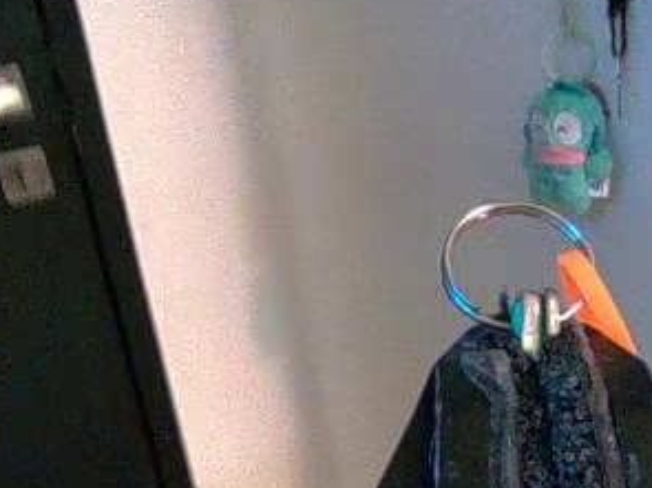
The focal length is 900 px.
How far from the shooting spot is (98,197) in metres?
1.05

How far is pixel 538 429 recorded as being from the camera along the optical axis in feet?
0.27

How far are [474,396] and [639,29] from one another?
0.60m

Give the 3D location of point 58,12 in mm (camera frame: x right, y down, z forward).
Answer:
(-289, -254, 1020)

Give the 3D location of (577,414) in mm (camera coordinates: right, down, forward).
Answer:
(24, 16, 82)

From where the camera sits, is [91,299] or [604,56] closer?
[604,56]

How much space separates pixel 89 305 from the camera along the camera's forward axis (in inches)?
41.32

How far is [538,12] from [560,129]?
99 millimetres

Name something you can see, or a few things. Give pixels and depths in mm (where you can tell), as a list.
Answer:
- teal figure charm (564,149): 694 mm
- keys (507,266)

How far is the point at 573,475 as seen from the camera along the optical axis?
7.7 centimetres

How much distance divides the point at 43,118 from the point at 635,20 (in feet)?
2.15

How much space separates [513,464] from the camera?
7.8cm

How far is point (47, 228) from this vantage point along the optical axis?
3.359ft

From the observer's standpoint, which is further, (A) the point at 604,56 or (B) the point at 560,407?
(A) the point at 604,56

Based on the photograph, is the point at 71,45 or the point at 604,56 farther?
the point at 71,45

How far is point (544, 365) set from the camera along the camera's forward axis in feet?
0.29

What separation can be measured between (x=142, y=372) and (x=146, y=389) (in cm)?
2.3

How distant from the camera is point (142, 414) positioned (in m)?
1.09
